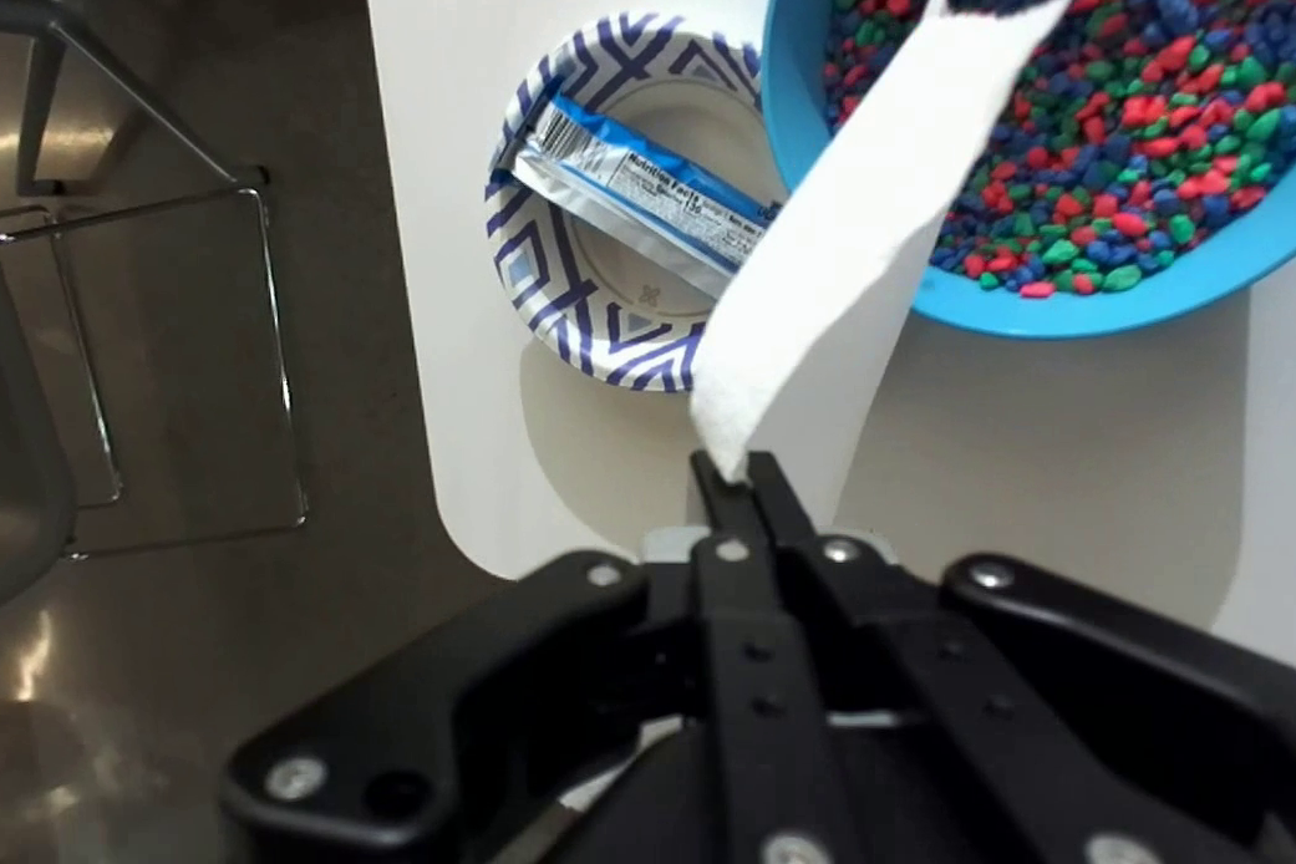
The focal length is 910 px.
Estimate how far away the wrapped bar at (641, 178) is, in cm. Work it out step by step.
Physical size: about 3.9 cm
Edges: (610, 235), (659, 145)
Size in pixels = sqrt((659 - 610)^2 + (235 - 145)^2) = 102 px
Distance from the camera = focal length * physical size / size in pixels = 910 * 3.9 / 102 = 34.8 cm
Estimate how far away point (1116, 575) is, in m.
0.352
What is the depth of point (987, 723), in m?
0.086
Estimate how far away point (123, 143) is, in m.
1.429
